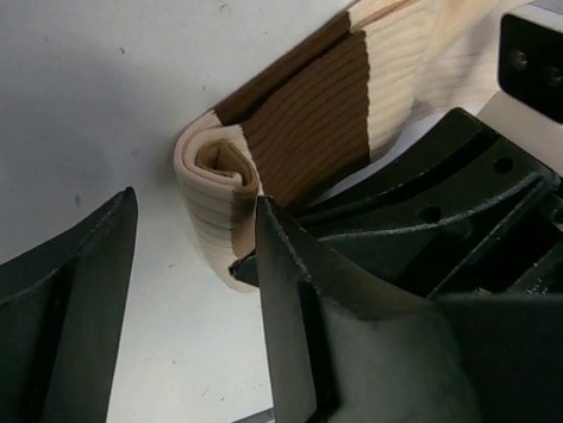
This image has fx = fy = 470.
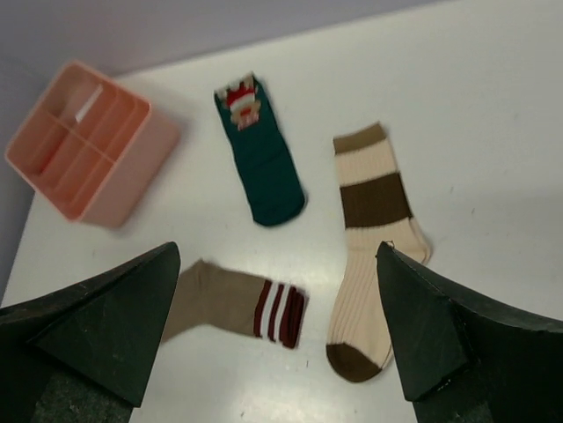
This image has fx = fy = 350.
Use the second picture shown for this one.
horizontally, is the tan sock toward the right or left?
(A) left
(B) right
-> (B)
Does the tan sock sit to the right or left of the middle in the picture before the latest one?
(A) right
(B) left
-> (A)
